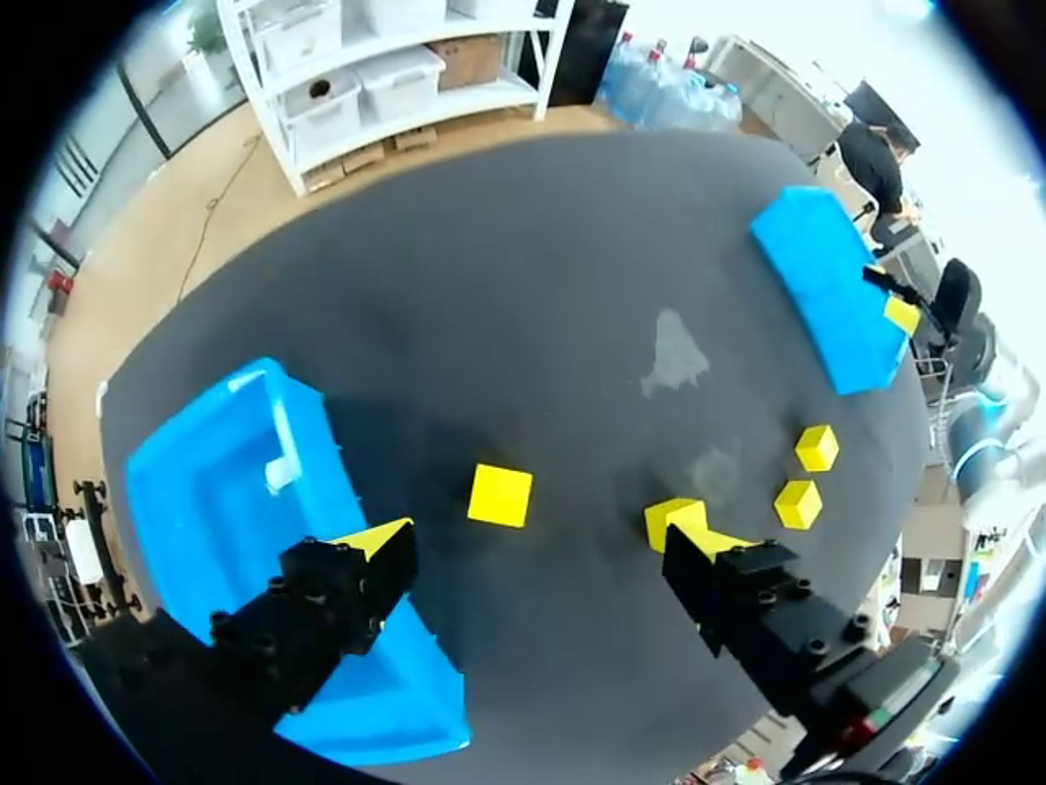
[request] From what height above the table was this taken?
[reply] It's 21.4 cm up.
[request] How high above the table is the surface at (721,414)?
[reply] It's 0.0 cm up.
